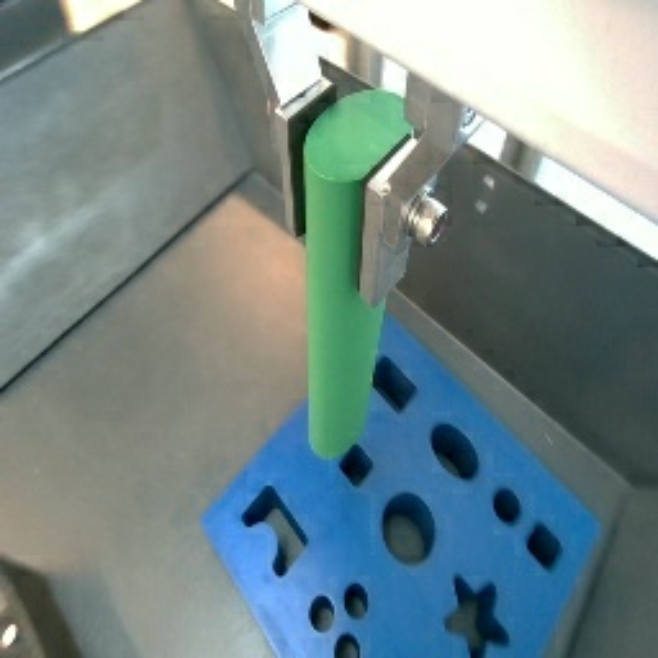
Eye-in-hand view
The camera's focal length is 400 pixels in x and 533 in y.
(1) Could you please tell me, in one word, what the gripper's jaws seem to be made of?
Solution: Metal
(2) I want to know how far the point at column 62, row 427 is from the point at column 499, row 263. Report lengths in centimetres.
Solution: 46.5 cm
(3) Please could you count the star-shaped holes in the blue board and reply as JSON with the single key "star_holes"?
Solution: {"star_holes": 1}
(4) Can you tell if the block near column 425, row 528 is closer to the camera than the rod near column 348, row 271?
Solution: No
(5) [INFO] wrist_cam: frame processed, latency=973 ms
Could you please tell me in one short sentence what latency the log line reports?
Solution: The reported latency is 973 ms.
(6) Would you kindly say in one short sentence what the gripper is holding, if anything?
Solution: The gripper is holding a green cylinder.
(7) Give an estimate of the distance between the block near column 425, row 528 and the point at column 160, row 188. Report lengths in centimetres.
Solution: 45.5 cm
